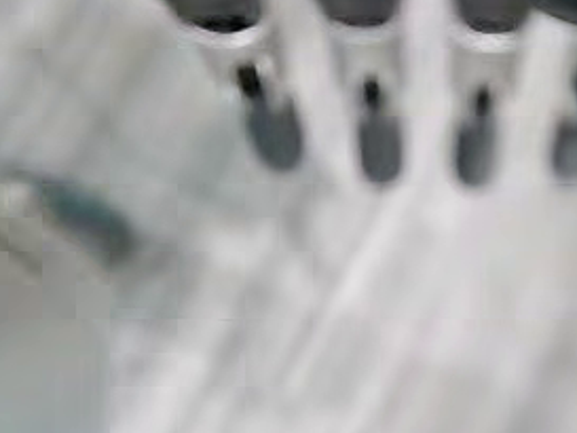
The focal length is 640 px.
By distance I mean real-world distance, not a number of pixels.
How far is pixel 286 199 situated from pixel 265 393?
172mm

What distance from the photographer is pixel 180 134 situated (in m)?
0.58

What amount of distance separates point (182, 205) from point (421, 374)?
0.26 m

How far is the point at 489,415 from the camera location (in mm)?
585

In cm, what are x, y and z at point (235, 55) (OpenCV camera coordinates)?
(-0.9, -3.1, 13.6)

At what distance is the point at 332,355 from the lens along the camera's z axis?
0.57 metres

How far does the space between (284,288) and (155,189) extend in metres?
0.13

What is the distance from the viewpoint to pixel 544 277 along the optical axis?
60.8cm

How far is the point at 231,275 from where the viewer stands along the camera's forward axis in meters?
0.57

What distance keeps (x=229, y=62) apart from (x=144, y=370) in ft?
1.48

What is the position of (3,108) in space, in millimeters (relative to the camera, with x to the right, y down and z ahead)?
(-215, -79, 561)

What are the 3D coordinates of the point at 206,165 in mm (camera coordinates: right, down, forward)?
(-66, -41, 576)

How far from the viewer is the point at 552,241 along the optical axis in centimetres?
61.4

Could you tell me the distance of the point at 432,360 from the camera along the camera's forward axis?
0.58 meters

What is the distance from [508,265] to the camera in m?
0.60

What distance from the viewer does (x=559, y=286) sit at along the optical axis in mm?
610

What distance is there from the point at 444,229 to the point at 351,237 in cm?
9.2

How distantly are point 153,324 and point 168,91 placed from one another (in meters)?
0.19
